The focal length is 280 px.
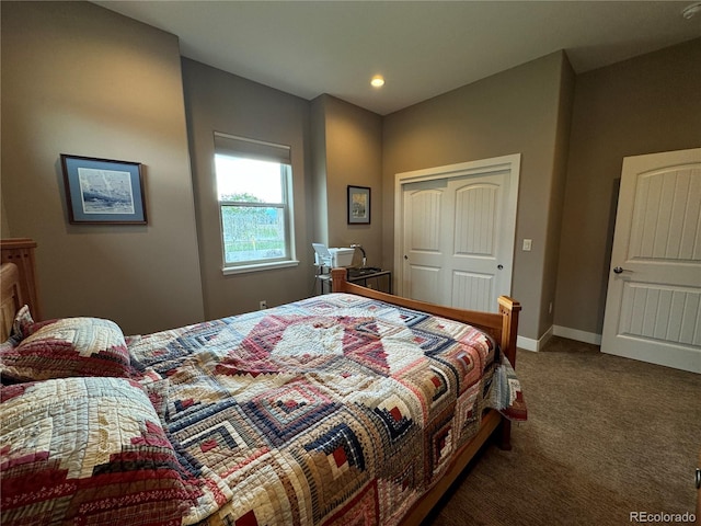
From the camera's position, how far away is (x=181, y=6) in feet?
6.63

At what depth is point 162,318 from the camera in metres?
2.46

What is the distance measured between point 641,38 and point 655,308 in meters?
2.34

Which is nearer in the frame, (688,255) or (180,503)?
(180,503)

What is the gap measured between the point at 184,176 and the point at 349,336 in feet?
6.86

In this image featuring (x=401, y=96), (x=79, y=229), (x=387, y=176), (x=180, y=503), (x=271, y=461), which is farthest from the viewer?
(x=387, y=176)

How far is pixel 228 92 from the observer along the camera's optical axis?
2.90 m

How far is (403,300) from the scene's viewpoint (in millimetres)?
2121

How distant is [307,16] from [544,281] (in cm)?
318

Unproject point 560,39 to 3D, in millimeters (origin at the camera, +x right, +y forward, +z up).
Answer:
(1791, 2391, 1903)

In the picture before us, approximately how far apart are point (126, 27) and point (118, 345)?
247 cm

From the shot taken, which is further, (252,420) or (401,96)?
(401,96)

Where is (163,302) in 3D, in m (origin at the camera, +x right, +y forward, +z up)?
(-1.63, 2.45, -0.35)

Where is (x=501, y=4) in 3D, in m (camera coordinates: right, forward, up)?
(1.09, 2.02, 1.86)

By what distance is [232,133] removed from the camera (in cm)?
295

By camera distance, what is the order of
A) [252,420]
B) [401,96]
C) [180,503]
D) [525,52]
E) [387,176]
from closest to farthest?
[180,503] → [252,420] → [525,52] → [401,96] → [387,176]

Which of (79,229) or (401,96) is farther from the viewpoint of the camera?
(401,96)

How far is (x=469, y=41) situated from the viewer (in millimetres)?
2412

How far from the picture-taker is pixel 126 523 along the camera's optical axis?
54 centimetres

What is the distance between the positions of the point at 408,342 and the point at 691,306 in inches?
110

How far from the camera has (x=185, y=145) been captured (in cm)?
247

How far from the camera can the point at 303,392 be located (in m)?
1.05

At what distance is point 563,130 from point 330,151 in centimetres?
248
